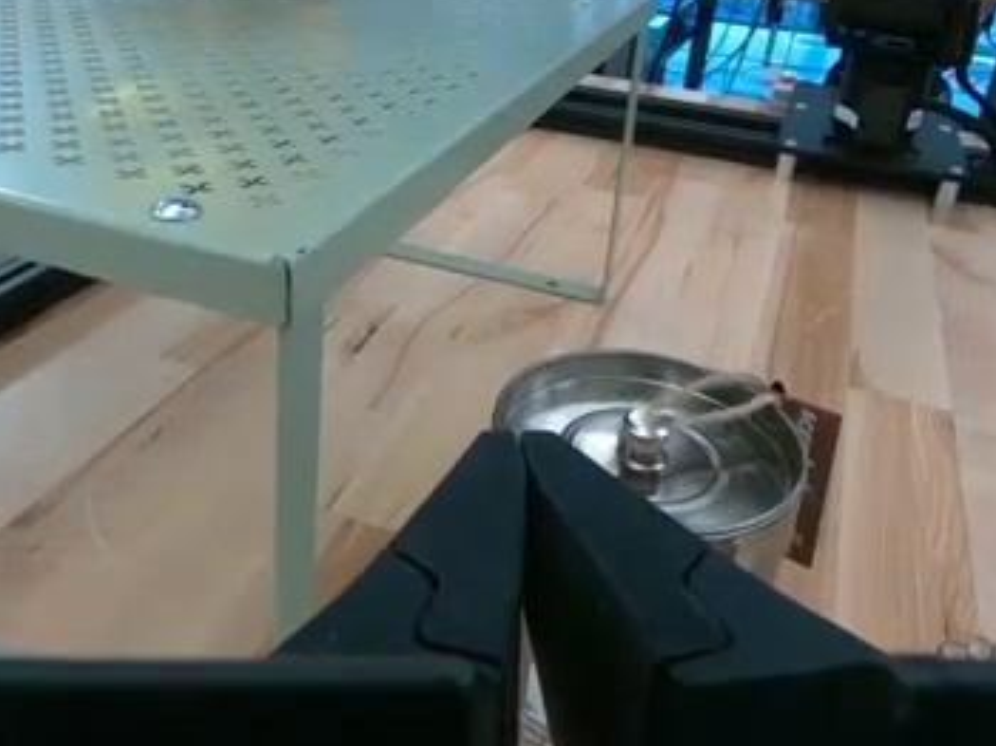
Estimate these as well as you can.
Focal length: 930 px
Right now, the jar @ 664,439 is 123mm from the gripper tips.
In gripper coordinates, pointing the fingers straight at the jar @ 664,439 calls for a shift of 44mm to the right and 49mm down.
